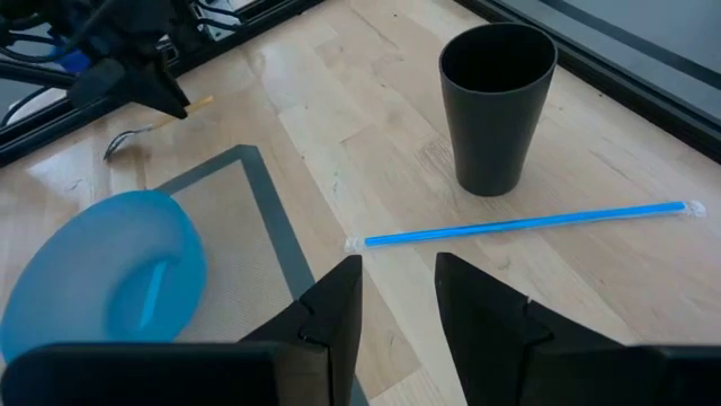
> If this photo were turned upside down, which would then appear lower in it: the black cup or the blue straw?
the black cup
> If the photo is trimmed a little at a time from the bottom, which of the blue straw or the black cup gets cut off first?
the blue straw
